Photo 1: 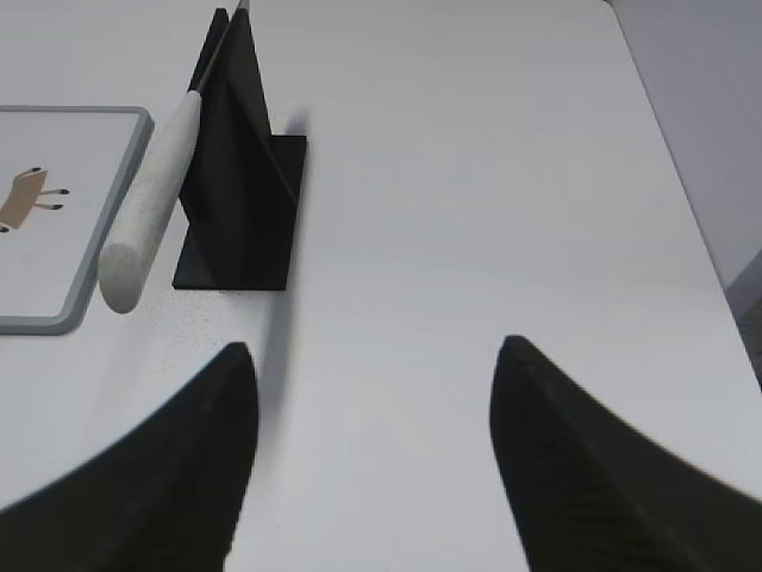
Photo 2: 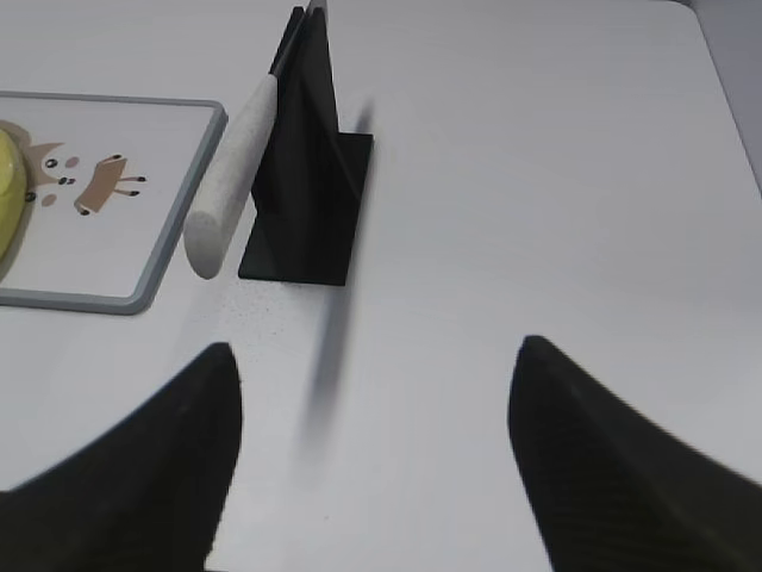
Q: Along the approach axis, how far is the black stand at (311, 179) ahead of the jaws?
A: Approximately 29.3 centimeters.
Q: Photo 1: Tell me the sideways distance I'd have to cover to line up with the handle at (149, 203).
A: 9.8 centimeters left to line up with the handle at (149, 203).
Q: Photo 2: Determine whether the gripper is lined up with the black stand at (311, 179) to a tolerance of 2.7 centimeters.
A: No.
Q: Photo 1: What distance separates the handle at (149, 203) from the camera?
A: 25.9 centimeters or so.
